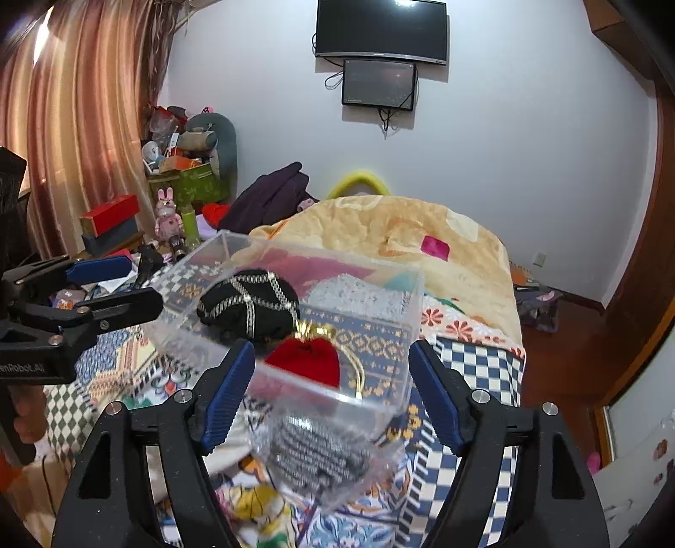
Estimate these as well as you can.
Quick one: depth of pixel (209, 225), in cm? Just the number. 110.7
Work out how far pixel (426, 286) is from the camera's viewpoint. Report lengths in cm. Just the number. 54.6
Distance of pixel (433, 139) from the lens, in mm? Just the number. 1223
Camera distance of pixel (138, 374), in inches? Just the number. 8.7
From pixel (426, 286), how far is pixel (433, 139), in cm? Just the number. 111.0
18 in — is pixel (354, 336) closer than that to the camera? yes
